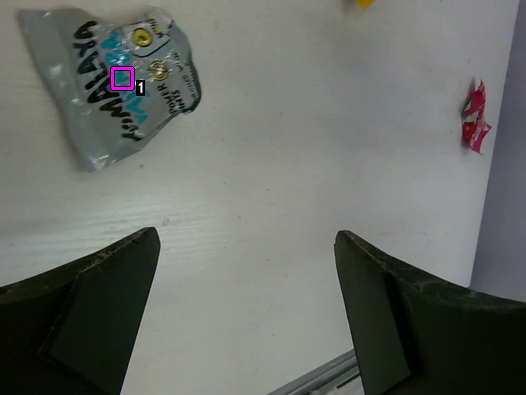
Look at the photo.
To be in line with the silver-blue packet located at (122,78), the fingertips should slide 7.6 centimetres left.
